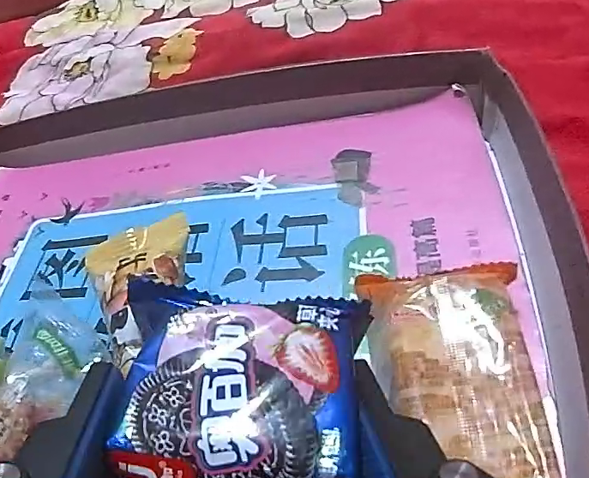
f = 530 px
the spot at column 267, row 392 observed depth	10.0 centimetres
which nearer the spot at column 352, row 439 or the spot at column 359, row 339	the spot at column 352, row 439
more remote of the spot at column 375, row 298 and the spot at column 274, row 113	the spot at column 274, row 113
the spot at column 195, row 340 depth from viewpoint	11.2 centimetres
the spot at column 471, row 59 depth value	23.0 centimetres
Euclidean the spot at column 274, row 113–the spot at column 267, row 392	18.8 centimetres
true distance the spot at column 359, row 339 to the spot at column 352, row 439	2.6 centimetres
